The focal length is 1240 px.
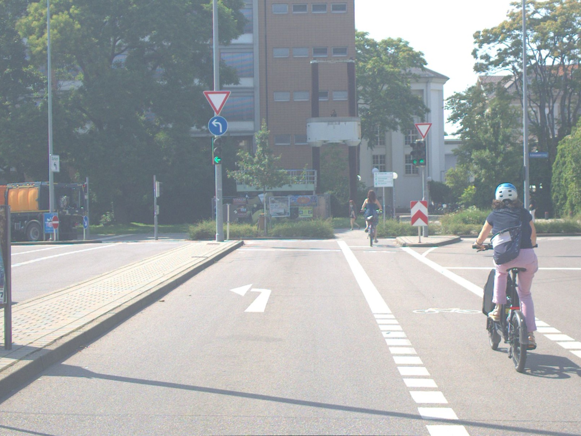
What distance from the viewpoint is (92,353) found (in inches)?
465

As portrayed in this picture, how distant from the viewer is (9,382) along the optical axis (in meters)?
9.12

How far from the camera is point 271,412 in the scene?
8.84 metres

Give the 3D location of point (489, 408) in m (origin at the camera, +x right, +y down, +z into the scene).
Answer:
(1.46, 1.39, 9.13)

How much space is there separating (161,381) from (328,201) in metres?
66.3

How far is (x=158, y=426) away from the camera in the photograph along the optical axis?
822 cm

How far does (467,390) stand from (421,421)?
1.37 metres

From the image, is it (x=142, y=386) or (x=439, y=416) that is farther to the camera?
(x=142, y=386)

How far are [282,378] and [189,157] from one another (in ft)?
224

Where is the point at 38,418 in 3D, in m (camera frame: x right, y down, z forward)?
(-1.72, 1.35, 8.50)

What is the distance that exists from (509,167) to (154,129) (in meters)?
24.6

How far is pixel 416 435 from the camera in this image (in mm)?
7986

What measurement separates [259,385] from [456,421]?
6.56 feet

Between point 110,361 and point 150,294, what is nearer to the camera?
point 110,361

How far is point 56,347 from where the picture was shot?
11.3m

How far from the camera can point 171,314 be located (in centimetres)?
1561

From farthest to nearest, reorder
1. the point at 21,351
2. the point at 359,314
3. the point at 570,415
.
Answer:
the point at 359,314 → the point at 21,351 → the point at 570,415

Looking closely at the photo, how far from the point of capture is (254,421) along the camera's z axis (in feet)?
27.9

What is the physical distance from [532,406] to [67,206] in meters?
54.4

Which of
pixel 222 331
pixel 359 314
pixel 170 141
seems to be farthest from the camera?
pixel 170 141

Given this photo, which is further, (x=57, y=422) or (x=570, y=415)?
(x=570, y=415)

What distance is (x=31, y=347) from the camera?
1122 centimetres

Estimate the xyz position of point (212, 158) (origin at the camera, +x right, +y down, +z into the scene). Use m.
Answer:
(-4.91, -3.76, 78.77)
